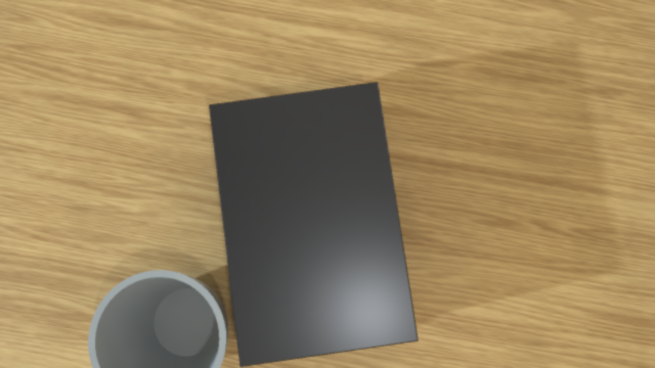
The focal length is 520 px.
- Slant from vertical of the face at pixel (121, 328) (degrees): 11°
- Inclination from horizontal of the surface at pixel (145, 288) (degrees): 80°
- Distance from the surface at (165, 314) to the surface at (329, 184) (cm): 16 centimeters
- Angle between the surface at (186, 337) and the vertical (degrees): 90°
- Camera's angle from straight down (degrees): 6°
